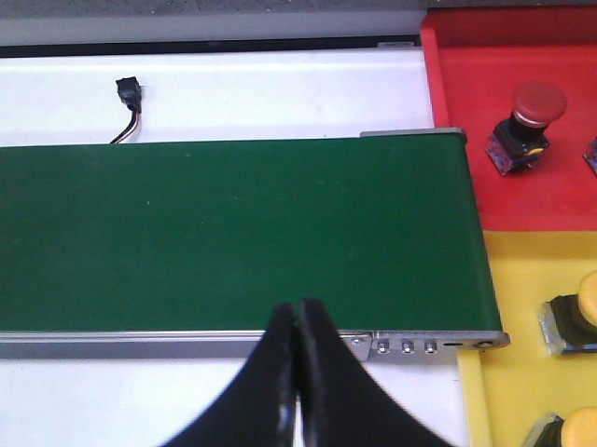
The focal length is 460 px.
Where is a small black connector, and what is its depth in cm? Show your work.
Position in the image: (129, 88)
Opposite edges: (119, 97), (141, 93)
Apparent size = sqrt((141 - 119)**2 + (97 - 93)**2) = 22 px
True size ~ 2.2 cm
Depth = focal length * true size / apparent size = 460 * 2.2 / 22 = 46.0 cm
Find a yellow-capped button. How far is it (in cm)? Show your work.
Position in the image: (588, 292)
Opposite edges: (587, 275), (587, 320)
Apparent size = 320 - 275 = 45 px
True size ~ 2.7 cm
Depth = focal length * true size / apparent size = 460 * 2.7 / 45 = 27.6 cm
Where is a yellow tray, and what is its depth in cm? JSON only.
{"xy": [537, 267], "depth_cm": 35.9}
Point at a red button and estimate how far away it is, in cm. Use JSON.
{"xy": [539, 101], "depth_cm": 34.3}
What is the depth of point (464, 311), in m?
0.280
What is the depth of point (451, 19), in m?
0.450
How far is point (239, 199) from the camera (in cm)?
33.0
